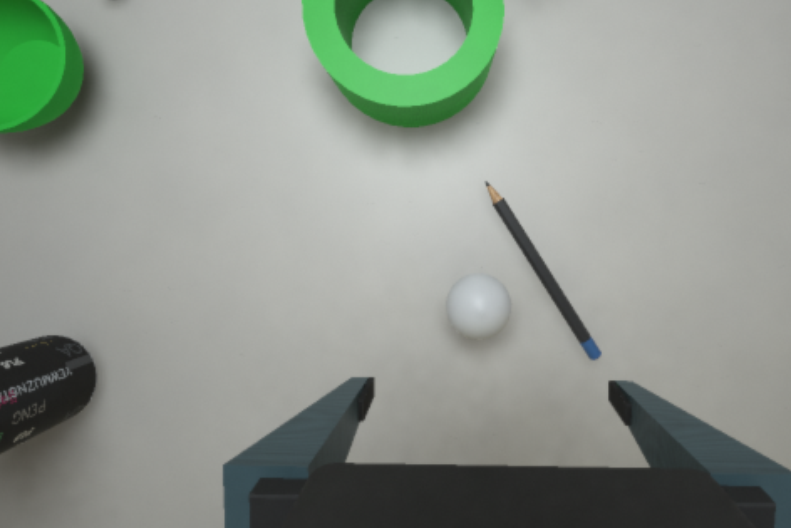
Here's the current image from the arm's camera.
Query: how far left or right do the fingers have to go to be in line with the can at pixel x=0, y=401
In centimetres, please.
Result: For the can at pixel x=0, y=401: 23.3 centimetres left.
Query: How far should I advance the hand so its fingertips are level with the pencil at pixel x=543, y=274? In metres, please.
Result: The pencil at pixel x=543, y=274 is 0.121 metres ahead.
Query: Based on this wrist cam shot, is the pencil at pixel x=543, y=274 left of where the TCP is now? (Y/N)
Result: N
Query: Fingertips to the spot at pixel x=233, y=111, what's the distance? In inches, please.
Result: I estimate 9.3 inches.
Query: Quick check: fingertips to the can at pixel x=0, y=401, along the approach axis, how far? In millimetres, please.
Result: Still 45 millimetres.
